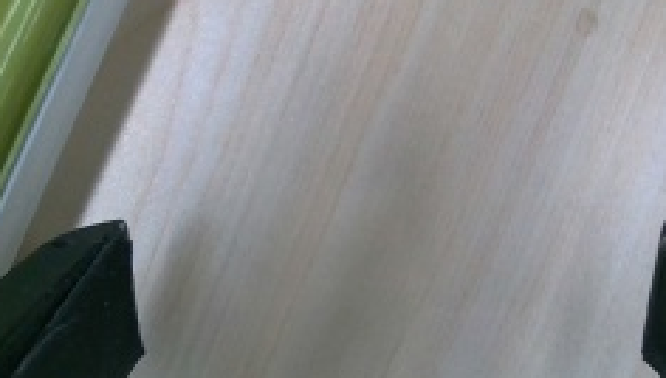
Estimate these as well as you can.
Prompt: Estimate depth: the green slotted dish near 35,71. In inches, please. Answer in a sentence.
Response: The range from the camera to the green slotted dish near 35,71 is 3.8 in.

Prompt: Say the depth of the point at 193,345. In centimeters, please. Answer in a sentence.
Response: The camera sees the point at 193,345 at a depth of 12.9 cm.

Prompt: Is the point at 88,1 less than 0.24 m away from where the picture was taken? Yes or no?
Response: yes

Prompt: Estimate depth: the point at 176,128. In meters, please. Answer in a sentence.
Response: The range from the camera to the point at 176,128 is 0.131 m.

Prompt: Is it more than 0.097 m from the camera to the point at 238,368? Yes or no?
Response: yes

